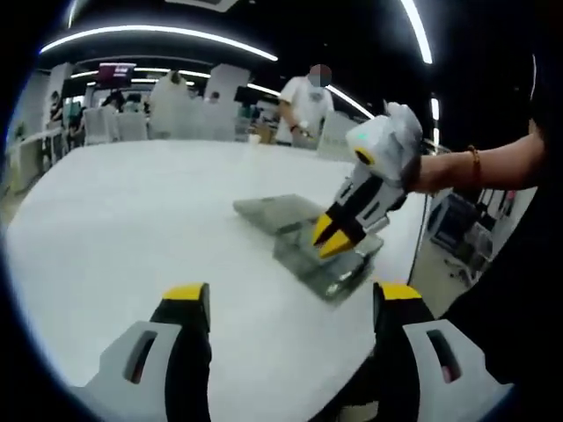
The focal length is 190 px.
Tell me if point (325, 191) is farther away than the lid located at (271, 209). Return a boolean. True
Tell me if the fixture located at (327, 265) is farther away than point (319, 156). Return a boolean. False
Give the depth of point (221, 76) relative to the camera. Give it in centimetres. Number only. 386
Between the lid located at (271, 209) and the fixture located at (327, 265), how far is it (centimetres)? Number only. 19
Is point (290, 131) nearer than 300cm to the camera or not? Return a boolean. True
